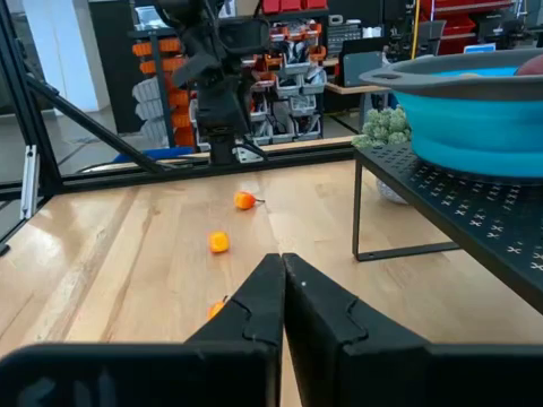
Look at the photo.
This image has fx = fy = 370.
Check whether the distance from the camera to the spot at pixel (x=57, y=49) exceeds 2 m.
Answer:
yes
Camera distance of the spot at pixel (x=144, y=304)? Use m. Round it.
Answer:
0.40 m
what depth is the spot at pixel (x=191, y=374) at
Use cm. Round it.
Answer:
3 cm
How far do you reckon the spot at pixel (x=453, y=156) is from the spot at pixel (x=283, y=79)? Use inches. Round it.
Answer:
87 in
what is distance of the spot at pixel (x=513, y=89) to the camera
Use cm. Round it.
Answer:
23 cm
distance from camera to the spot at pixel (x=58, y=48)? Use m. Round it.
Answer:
4.52 m
